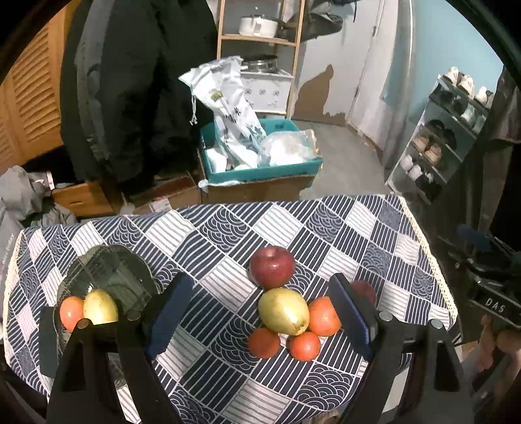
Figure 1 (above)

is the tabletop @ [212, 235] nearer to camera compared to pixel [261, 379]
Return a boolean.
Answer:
False
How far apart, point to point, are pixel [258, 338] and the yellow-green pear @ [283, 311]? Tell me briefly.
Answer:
That's roughly 5.1 cm.
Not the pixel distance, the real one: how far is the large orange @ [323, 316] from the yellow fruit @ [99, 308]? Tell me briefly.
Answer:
It's about 33.3 cm.
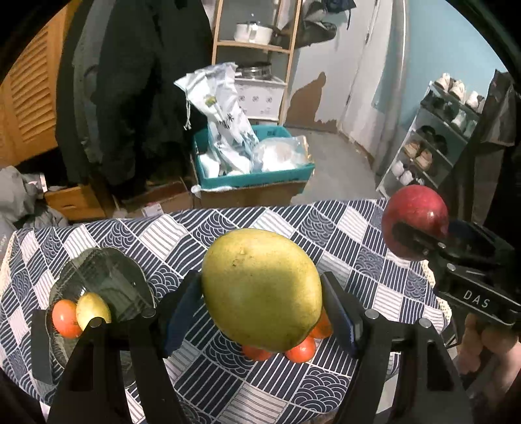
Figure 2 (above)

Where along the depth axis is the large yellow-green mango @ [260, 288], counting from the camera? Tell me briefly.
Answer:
9.0 cm, roughly.
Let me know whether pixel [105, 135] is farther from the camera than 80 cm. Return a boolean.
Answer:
False
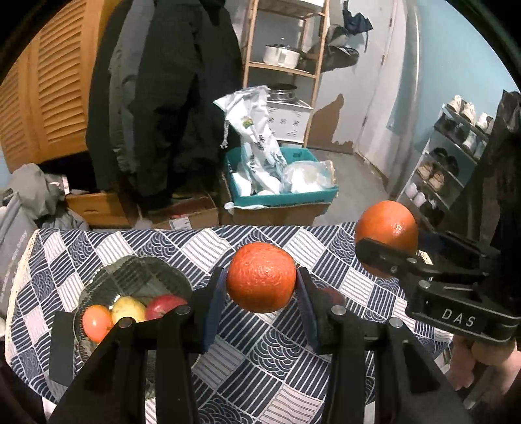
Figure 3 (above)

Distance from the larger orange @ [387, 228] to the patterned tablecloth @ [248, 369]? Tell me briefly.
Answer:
I get 25.7 cm.
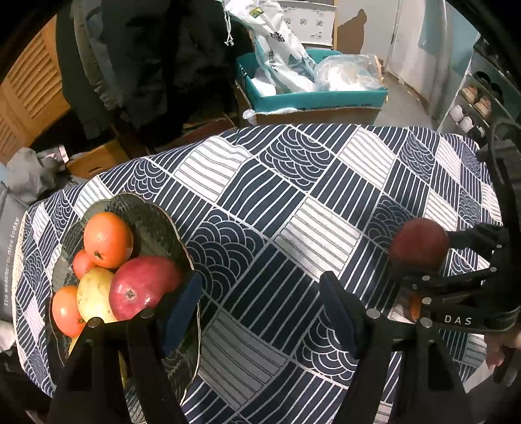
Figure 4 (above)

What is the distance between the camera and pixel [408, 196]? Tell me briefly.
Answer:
I'd estimate 21.5 cm.
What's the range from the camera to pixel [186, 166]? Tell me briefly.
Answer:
The camera is 22.1 cm from pixel [186, 166].
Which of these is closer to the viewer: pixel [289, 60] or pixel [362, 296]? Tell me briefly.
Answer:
Pixel [362, 296] is nearer.
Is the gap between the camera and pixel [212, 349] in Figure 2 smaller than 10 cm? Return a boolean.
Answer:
False
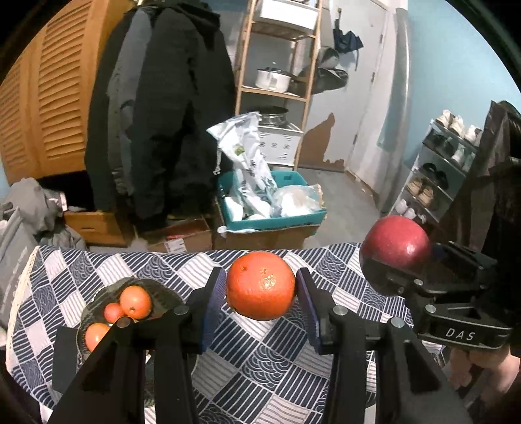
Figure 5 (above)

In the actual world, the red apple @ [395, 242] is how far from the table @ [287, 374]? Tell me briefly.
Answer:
Roughly 29.3 cm in a straight line.
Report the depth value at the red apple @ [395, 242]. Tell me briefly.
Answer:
The red apple @ [395, 242] sits about 12.4 cm away.
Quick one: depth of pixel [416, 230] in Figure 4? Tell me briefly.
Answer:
Roughly 14.2 cm.
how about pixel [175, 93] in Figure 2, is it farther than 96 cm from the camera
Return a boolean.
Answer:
False
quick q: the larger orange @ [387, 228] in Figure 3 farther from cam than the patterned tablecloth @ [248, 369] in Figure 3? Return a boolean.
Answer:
False
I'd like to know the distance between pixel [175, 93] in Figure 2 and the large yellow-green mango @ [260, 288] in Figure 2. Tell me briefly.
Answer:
About 55.6 cm.
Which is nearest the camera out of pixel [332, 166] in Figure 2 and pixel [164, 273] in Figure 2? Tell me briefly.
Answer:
Pixel [164, 273] in Figure 2 is closer.
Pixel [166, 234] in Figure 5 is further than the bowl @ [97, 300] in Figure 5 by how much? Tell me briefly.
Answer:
Just about 51.8 cm.
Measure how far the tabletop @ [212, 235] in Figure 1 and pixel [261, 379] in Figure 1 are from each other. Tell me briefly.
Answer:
25.5 cm or so.
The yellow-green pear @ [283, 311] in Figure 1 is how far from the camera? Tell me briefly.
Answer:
24.3 cm, roughly.
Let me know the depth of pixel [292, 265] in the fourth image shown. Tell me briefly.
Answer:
17.1 cm.
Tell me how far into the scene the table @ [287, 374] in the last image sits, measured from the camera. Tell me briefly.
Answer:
About 26.7 cm from the camera.
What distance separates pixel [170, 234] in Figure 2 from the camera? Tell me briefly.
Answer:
33.3 cm or so.
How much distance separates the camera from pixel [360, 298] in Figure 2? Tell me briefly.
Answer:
Roughly 33.3 cm.
